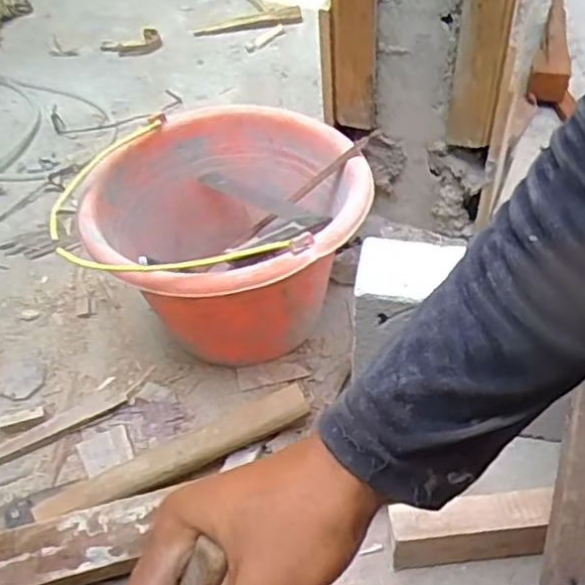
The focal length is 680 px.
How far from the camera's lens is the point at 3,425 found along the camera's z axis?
2.477 feet

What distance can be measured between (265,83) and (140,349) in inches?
23.79

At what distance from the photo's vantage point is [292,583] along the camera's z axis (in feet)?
0.909

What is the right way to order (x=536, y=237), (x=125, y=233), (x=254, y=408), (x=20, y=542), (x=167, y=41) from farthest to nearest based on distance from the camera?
(x=167, y=41)
(x=125, y=233)
(x=254, y=408)
(x=20, y=542)
(x=536, y=237)

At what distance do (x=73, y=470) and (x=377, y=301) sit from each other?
14.90 inches

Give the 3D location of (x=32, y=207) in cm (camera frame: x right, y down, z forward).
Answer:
(-37.2, -12.0, 102.3)

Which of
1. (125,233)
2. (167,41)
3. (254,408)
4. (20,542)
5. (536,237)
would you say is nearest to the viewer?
(536,237)

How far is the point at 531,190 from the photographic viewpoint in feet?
0.935

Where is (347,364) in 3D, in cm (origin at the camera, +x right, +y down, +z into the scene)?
(6.5, 8.4, 78.9)

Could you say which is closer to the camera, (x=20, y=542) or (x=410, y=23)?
(x=20, y=542)

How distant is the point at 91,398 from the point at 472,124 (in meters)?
0.534

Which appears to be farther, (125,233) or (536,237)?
(125,233)

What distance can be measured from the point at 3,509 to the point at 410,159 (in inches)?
23.85

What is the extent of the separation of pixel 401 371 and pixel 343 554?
0.082 m

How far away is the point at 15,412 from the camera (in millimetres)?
768

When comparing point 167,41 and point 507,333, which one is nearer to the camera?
point 507,333

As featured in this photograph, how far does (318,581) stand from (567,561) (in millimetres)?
302

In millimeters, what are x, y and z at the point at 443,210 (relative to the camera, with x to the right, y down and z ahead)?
(200, -107, 895)

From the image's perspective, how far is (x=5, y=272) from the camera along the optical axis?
939 millimetres

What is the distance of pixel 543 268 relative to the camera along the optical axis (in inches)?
10.69

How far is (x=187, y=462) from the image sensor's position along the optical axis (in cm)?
67.7

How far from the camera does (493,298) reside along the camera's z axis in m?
0.280

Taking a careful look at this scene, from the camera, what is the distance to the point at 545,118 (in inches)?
42.43
